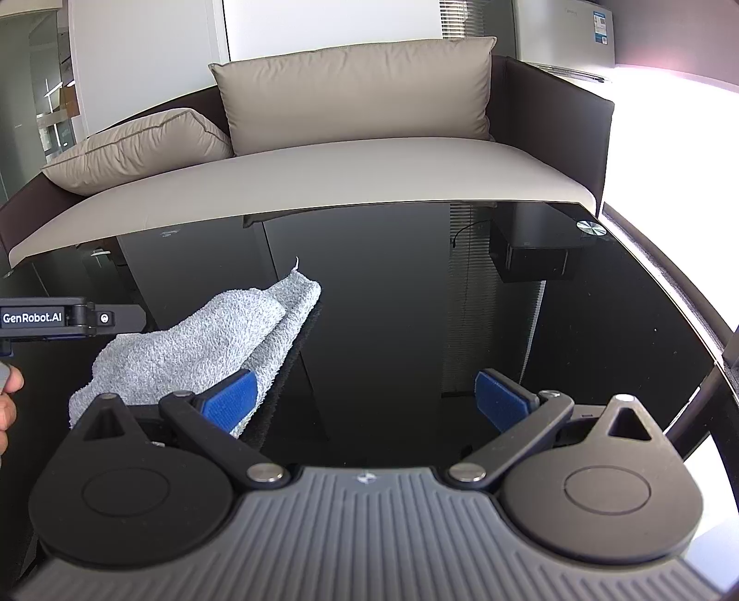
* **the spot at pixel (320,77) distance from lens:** 92.8 centimetres.
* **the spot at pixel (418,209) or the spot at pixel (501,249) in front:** The spot at pixel (501,249).
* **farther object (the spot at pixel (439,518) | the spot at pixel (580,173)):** The spot at pixel (580,173).
